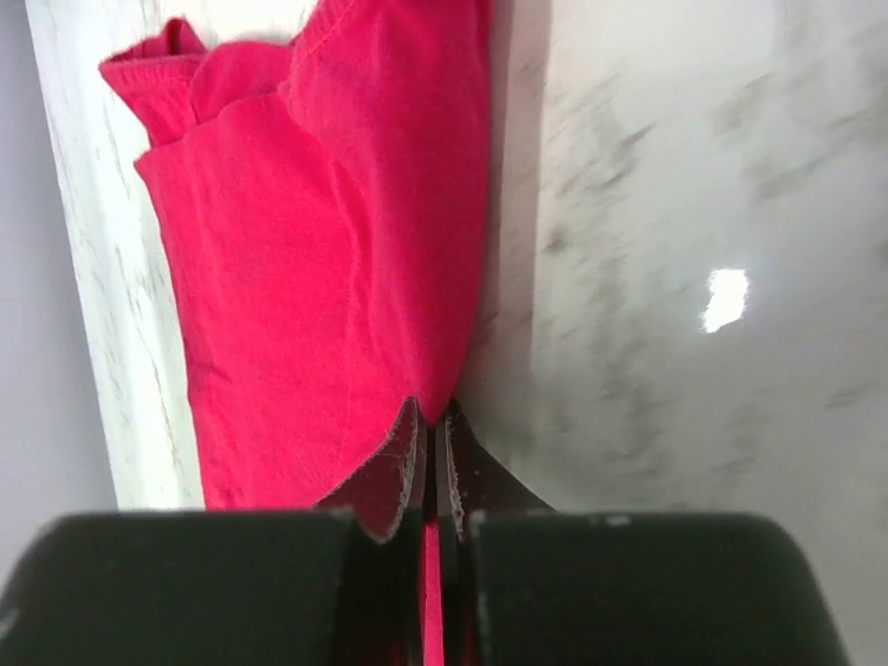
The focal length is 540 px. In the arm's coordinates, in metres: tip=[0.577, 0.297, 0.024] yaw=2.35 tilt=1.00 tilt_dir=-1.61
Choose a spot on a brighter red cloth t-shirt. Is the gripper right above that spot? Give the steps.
Brighter red cloth t-shirt: pixel (312, 169)
Where the gripper would land: (451, 404)
Offset right in the picture ≈ -0.053 m
Offset up in the picture ≈ 0.068 m
Picture right, in the arm's axes = (cos(yaw), sin(yaw)) = (cos(2.35), sin(2.35)) = (-0.703, 0.711)
Picture up, in the arm's axes = (-sin(yaw), cos(yaw)) = (-0.711, -0.703)
Move = offset right * picture right + offset up * picture up = -0.053 * (-0.703, 0.711) + 0.068 * (-0.711, -0.703) = (-0.011, -0.085) m
Target = tip + move = (0.577, 0.297) + (-0.011, -0.085) = (0.566, 0.212) m
Length of the move = sqrt((-0.011)^2 + (-0.085)^2) = 0.086 m
Lined up (within 0.02 m)? 0.086 >= 0.02, so no
